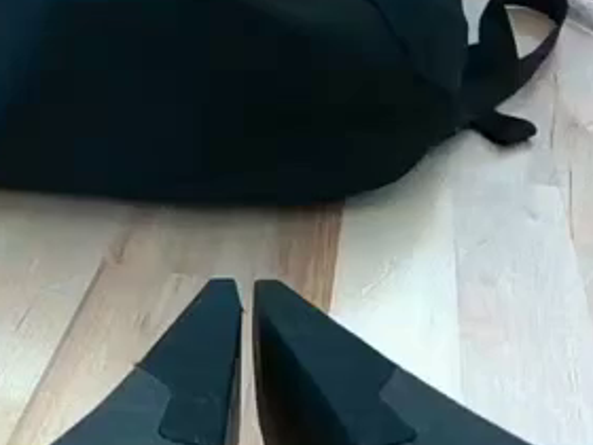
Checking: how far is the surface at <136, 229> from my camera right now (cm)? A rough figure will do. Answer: Looks like 30 centimetres.
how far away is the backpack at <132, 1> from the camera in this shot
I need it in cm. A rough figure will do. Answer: The backpack at <132, 1> sits about 25 centimetres away.
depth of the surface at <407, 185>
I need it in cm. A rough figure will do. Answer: Approximately 33 centimetres.
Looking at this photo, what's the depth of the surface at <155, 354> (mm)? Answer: 77 millimetres from the camera.
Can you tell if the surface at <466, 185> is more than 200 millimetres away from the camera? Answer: yes
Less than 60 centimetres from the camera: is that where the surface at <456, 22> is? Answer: yes
